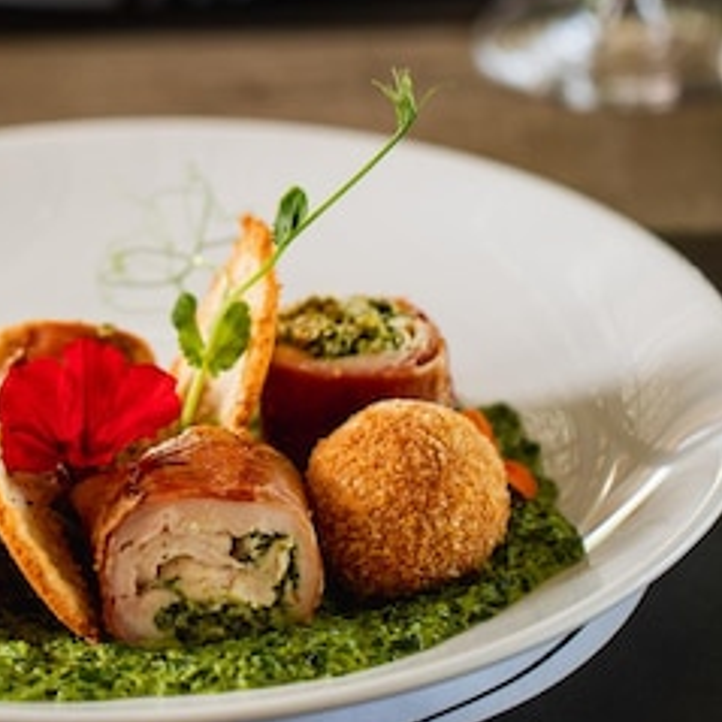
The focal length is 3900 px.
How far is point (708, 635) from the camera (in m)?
0.86
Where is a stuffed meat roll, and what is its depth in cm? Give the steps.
Position in the image: (200, 539)
Endpoints: (89, 536), (315, 542)
Size in pixels = √((315 - 89)² + (542 - 536)²) = 226 px
True size ≈ 4.7 cm
Distance = focal length · true size / size in pixels = 3900 · 4.7 / 226 = 81.1 cm
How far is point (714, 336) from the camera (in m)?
0.89
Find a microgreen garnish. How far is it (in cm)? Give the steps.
Position in the image: (285, 234)
Endpoints: (182, 418), (412, 80)
Size in pixels = √((412 - 182)² + (418 - 80)²) = 409 px
True size ≈ 8.9 cm
Distance = focal length · true size / size in pixels = 3900 · 8.9 / 409 = 84.9 cm
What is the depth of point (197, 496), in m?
0.80
